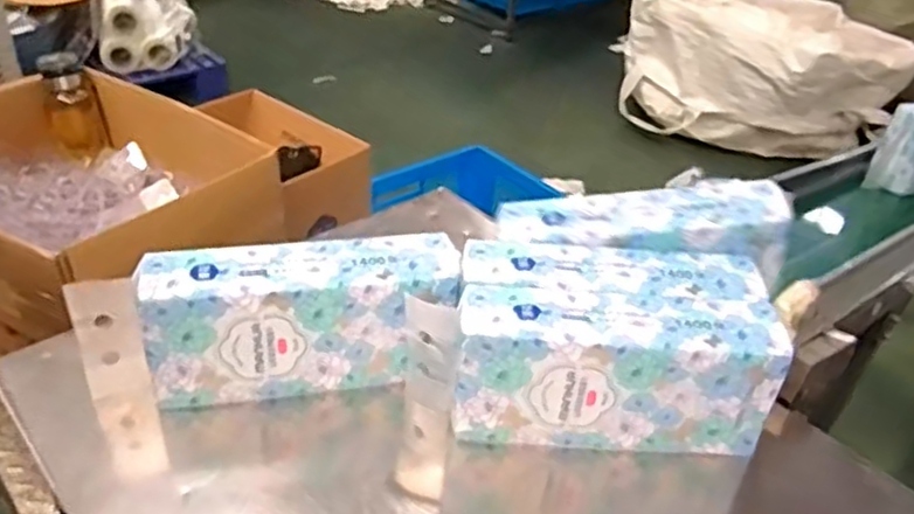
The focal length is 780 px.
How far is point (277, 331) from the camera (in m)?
0.854
